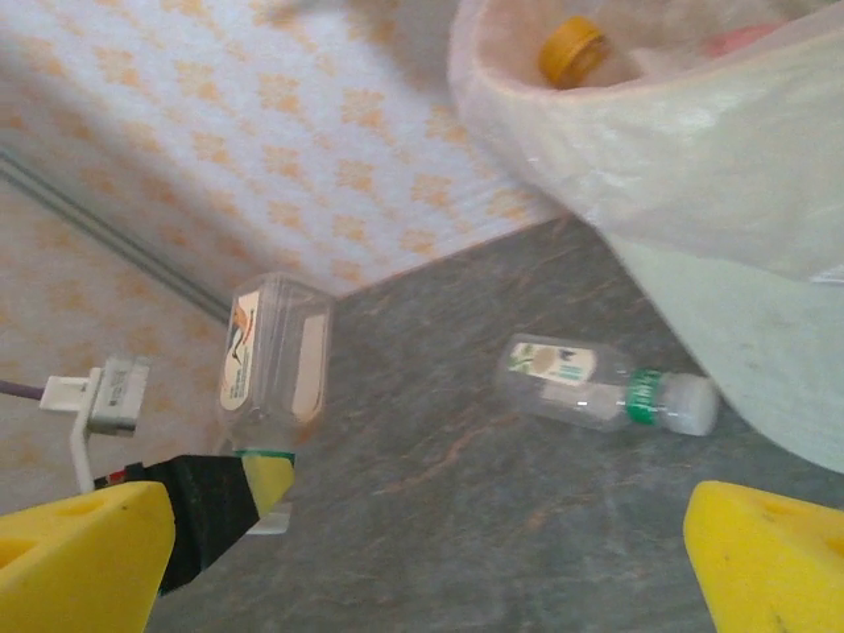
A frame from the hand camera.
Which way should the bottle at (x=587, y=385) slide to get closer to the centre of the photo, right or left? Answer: left
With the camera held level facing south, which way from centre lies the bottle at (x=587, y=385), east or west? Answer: west
